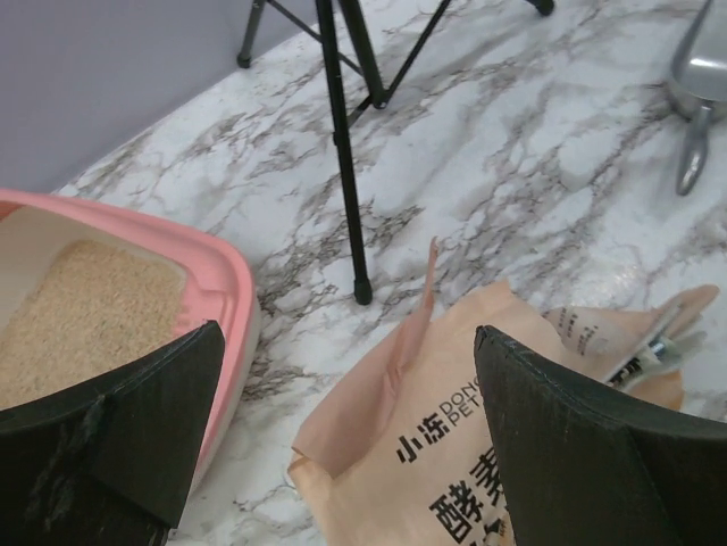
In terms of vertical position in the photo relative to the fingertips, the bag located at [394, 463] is further down.
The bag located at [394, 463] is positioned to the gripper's right.
